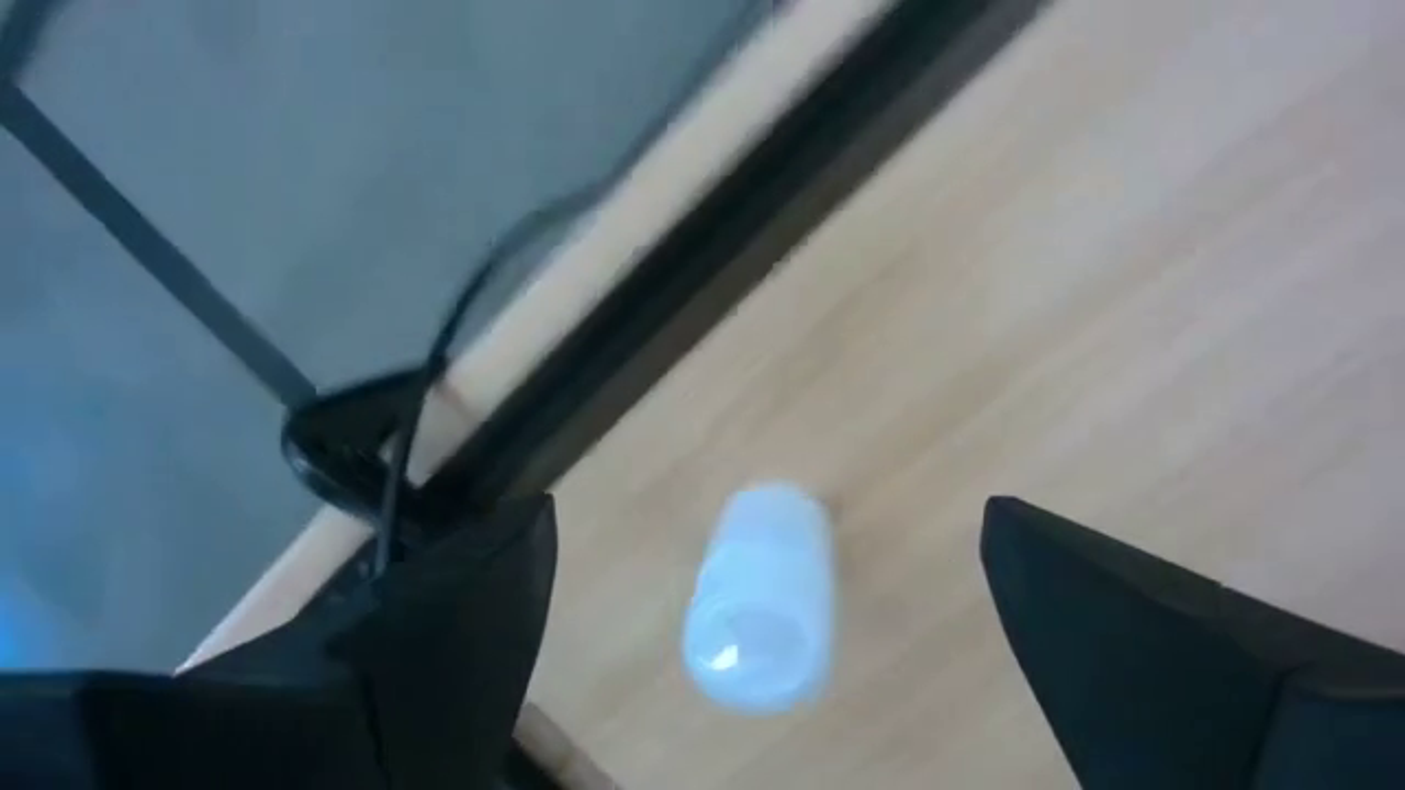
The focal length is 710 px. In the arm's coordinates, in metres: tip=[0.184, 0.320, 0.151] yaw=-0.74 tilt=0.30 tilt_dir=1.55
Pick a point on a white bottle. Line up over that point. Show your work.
White bottle: at (758, 628)
Where the gripper would land: (812, 427)
Error right in the image ≈ -0.007 m
Error up in the image ≈ -0.034 m
Image right, in the arm's axes = (cos(yaw), sin(yaw)) = (cos(-0.74), sin(-0.74)) = (0.738, -0.674)
Image up, in the arm's axes = (-sin(yaw), cos(yaw)) = (0.674, 0.738)
Move = error right * image right + error up * image up = -0.007 * (0.738, -0.674) + (-0.034) * (0.674, 0.738) = (-0.028, -0.020) m
Target = tip + move = (0.184, 0.320) + (-0.028, -0.020) = (0.156, 0.300) m
Distance to move = sqrt((-0.028)^2 + (-0.020)^2) = 0.034 m
Lined up before the move (within 0.02 m)? 0.034 >= 0.02, so no
